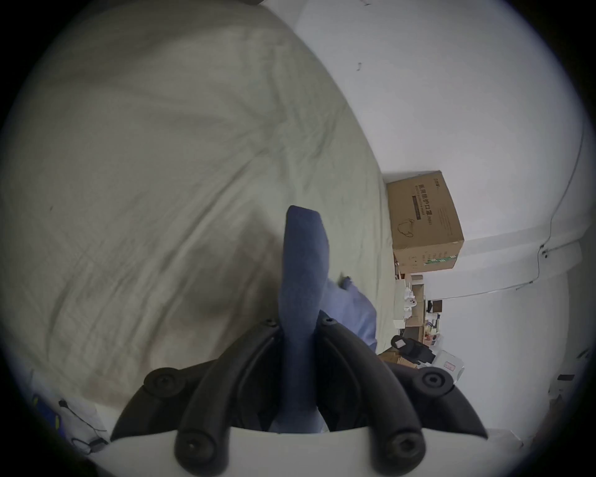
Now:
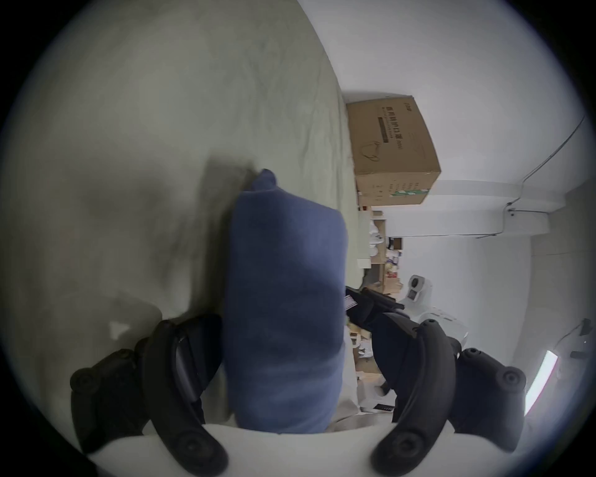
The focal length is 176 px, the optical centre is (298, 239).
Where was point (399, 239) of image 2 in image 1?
[440, 302]
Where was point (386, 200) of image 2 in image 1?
[420, 268]
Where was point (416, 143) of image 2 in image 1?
[443, 217]
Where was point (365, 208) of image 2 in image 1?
[403, 275]
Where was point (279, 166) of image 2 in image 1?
[348, 271]
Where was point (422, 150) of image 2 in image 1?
[448, 222]
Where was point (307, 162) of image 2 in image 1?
[359, 263]
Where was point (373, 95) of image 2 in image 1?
[407, 175]
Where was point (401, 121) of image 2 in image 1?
[431, 197]
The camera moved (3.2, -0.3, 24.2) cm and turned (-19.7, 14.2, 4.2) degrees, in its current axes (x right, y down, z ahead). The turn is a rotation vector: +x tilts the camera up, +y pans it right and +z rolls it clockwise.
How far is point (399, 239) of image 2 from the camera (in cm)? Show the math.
In image 1: (440, 302)
Lens distortion: too large to triangulate
Depth ≈ 278.3 cm
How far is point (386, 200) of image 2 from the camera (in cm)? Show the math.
In image 1: (420, 268)
Lens distortion: too large to triangulate
Depth ≈ 115.1 cm
